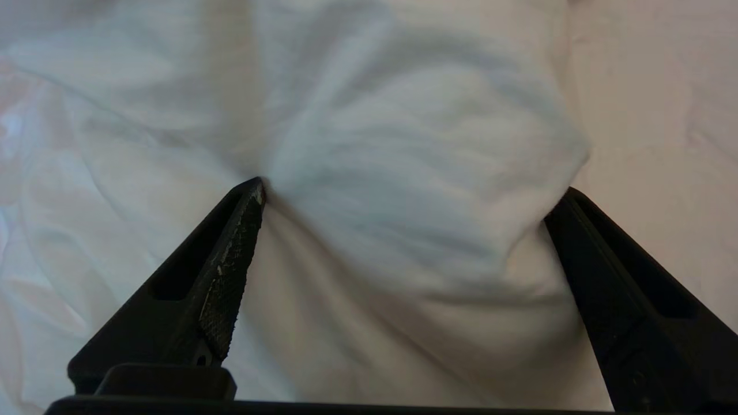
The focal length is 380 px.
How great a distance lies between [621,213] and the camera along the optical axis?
29.5 cm

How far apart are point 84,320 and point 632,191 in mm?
379

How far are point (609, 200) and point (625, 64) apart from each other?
21.6cm

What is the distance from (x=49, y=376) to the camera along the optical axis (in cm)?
17.3

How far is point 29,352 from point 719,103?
58.0cm

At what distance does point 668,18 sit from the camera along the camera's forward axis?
47.1cm

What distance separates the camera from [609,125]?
0.359 meters

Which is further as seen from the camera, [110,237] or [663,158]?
[663,158]

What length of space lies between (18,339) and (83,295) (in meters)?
0.052

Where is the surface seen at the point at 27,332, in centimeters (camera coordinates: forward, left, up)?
(17.5, 16.0, -5.6)

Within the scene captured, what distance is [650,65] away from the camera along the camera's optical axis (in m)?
0.415

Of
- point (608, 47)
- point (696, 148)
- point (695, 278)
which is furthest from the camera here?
point (608, 47)

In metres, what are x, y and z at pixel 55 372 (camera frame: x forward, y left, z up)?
(0.172, 0.145, -0.073)

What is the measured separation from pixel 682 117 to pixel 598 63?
106 mm

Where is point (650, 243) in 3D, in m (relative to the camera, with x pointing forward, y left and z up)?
(0.282, -0.214, -0.023)

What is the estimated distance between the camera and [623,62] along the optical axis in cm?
42.0

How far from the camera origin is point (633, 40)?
0.445m

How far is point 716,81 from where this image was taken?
0.396 metres

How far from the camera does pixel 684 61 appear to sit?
1.369 feet

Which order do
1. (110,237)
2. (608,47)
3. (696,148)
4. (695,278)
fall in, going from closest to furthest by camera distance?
(110,237), (695,278), (696,148), (608,47)

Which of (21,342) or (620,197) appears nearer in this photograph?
(21,342)

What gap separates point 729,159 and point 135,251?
1.519ft

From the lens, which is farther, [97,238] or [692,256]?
[692,256]
